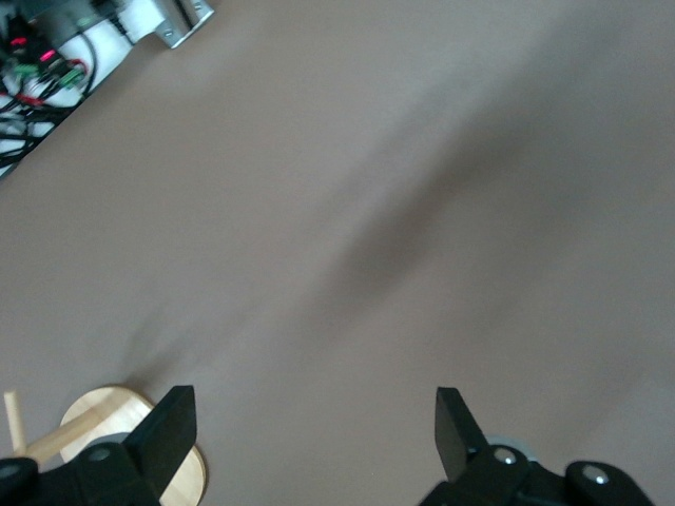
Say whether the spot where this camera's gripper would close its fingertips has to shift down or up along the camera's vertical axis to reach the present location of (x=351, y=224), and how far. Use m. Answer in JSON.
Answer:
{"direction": "up", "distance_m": 0.110}

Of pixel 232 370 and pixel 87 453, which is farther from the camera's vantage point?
pixel 232 370

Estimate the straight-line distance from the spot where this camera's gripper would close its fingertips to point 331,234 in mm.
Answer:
425

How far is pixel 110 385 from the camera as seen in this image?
559 mm

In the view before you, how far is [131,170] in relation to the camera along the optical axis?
57.4 centimetres

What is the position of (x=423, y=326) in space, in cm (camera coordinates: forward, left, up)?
(57.7, -11.7, -9.7)

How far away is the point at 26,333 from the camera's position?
1.837ft

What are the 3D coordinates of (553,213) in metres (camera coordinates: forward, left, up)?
(0.584, -0.305, 0.063)

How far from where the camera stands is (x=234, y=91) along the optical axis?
58.3 cm

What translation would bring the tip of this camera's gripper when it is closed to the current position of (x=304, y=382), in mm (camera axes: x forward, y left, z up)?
(405, 41, -112)

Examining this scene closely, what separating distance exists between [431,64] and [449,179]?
170mm

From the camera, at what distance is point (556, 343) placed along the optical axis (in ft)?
1.903

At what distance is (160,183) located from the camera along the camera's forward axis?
57.5 cm

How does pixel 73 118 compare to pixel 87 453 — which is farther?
pixel 73 118

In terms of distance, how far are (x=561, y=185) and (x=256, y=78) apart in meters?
0.464

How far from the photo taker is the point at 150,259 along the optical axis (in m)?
0.569

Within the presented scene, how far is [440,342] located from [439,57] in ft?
1.349

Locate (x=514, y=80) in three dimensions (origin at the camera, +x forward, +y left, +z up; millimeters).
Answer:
(591, -253, 258)

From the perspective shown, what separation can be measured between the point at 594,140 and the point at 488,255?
228 mm

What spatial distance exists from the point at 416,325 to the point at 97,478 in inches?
20.06

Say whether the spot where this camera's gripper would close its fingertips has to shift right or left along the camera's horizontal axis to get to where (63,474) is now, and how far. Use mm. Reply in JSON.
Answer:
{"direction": "left", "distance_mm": 61}

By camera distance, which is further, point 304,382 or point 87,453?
point 304,382

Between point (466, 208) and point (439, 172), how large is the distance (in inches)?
2.54

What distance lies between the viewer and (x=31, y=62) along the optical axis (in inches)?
21.60

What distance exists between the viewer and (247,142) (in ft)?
1.905
